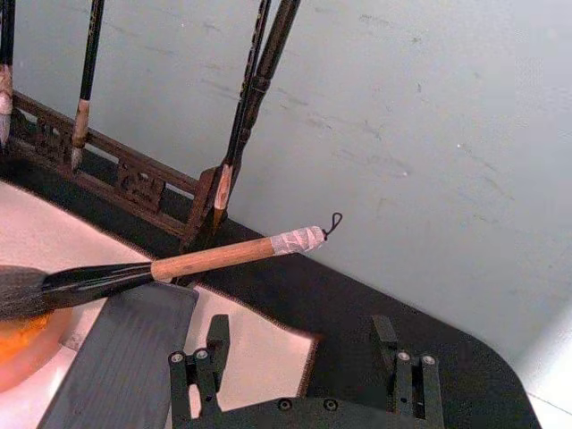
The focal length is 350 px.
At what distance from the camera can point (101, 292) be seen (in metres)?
0.24

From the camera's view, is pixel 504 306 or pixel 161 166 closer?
pixel 161 166

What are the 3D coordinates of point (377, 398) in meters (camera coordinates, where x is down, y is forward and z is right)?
(0.164, 0.313, 0.084)

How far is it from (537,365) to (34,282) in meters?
0.56

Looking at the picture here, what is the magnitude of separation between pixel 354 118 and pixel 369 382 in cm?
28.0

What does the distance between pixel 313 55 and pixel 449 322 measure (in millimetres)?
378

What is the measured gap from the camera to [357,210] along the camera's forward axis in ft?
1.46

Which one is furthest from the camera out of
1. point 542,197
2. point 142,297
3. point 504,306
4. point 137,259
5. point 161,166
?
point 504,306

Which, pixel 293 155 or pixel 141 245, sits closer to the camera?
pixel 141 245

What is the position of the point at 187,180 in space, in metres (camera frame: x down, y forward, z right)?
(-0.030, 0.303, -0.083)

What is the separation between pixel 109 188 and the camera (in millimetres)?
332

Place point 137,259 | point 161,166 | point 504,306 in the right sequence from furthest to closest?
point 504,306 > point 137,259 > point 161,166

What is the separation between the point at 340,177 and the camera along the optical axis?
43.6 centimetres

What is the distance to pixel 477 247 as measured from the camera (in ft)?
1.38

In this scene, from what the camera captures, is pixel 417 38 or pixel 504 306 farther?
pixel 504 306

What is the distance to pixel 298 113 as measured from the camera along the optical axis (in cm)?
42.2

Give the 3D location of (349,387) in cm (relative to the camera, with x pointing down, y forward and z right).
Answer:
(15.4, 31.2, 5.9)

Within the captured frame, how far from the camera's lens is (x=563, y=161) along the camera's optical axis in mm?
367

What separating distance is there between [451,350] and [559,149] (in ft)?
0.81

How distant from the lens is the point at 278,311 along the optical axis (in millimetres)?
360

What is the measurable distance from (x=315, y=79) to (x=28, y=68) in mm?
424

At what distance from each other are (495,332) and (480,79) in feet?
1.04

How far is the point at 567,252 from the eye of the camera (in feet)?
1.30
